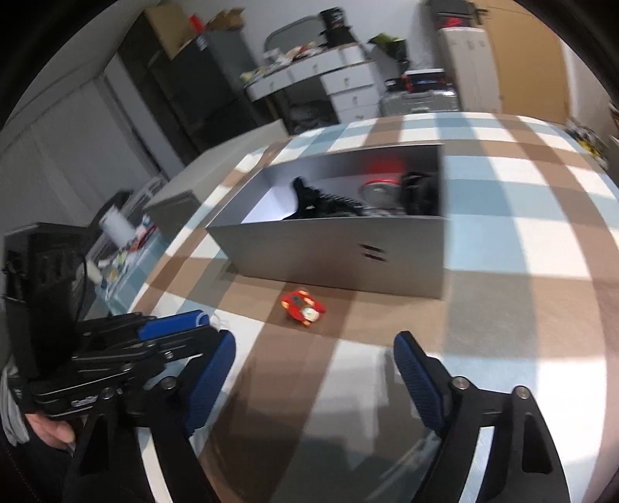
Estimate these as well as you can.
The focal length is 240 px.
The surface at (326, 235) has a depth from the camera of 13.5 centimetres.
Looking through the camera, the surface at (183, 271) is about 28.9 centimetres away.
In this image, the depth of the surface at (430, 170) is roughly 16.4 centimetres.
The distance between the camera and the surface at (395, 103) comes out to 106.0 centimetres.
